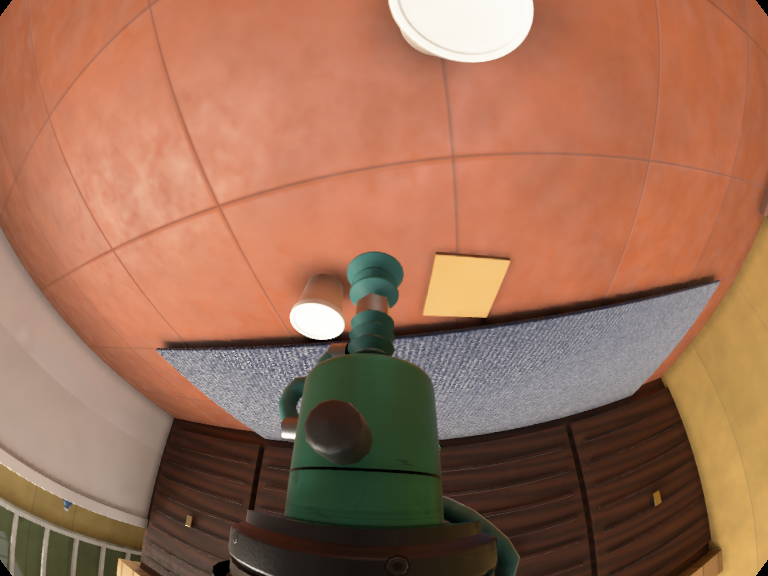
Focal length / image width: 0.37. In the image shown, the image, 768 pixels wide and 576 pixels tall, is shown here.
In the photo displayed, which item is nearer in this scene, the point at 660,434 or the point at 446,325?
the point at 446,325

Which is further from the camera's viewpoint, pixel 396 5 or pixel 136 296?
pixel 136 296

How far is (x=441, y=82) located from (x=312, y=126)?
0.141m

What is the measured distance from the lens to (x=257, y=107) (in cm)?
24.0

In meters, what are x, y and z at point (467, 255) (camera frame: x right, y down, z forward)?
(0.112, -0.044, 0.368)

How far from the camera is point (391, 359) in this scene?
0.233 ft

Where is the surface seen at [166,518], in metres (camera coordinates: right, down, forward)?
(-0.889, 0.942, 0.631)

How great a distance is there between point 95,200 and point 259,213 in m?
0.341

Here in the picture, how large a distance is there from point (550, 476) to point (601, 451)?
21.3cm

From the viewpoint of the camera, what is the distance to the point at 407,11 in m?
0.113

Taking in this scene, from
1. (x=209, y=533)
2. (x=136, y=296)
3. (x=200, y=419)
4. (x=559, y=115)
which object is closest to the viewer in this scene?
(x=559, y=115)

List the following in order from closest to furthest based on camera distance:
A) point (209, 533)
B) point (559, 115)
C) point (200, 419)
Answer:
point (559, 115) < point (209, 533) < point (200, 419)

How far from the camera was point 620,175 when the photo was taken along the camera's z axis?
26.9cm

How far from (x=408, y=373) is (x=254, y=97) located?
31.2 cm

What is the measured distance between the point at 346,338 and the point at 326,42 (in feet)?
1.469

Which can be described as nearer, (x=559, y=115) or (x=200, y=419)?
(x=559, y=115)

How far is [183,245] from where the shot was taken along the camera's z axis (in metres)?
0.361

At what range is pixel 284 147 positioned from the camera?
0.275m

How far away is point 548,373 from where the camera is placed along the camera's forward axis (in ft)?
1.813

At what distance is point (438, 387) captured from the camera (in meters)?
0.573

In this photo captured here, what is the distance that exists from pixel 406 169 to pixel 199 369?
0.640 meters

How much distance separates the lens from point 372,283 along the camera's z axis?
10.9 centimetres

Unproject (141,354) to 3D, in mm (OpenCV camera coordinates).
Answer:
(-726, 199, 614)
